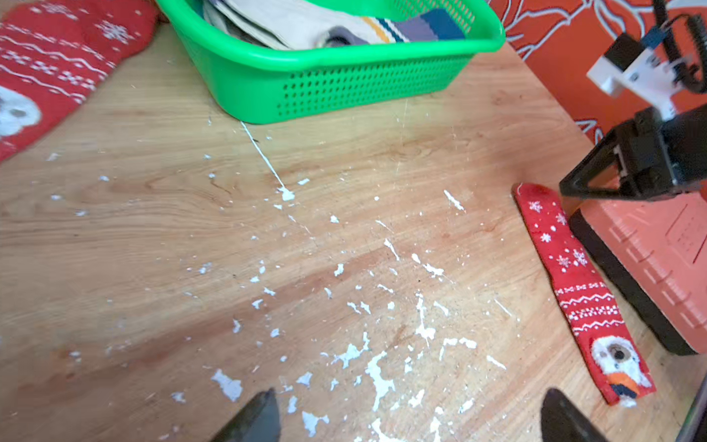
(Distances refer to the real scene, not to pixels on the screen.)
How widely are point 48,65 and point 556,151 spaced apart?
0.567 meters

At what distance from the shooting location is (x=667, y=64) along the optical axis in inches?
9.88

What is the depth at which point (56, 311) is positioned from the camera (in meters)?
0.212

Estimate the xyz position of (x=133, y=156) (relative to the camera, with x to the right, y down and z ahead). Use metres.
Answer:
(-0.158, -0.045, 0.274)

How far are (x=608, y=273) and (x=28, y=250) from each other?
0.505 meters

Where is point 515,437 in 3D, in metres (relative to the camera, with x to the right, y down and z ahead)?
(0.123, 0.154, 0.238)

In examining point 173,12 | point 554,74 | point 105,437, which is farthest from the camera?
point 554,74

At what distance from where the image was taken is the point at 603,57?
28.9 centimetres

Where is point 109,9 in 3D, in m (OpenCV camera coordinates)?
(-0.211, -0.174, 0.329)

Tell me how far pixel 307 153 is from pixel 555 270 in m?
0.281

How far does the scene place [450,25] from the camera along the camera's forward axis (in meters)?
0.428

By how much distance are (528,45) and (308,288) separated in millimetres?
689

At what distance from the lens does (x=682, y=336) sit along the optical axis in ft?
0.998

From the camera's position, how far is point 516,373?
266 millimetres

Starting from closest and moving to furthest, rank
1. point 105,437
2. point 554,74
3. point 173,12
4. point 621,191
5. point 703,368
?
point 105,437 → point 173,12 → point 621,191 → point 703,368 → point 554,74

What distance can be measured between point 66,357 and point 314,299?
0.133 m

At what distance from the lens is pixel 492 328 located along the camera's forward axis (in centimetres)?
28.3

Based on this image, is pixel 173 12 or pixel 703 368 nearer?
pixel 173 12

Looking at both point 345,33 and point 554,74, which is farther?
point 554,74

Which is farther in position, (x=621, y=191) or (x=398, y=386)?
(x=621, y=191)

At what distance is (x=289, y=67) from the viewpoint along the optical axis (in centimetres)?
23.6

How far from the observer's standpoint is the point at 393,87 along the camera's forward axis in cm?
36.4

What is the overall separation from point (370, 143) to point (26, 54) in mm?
268
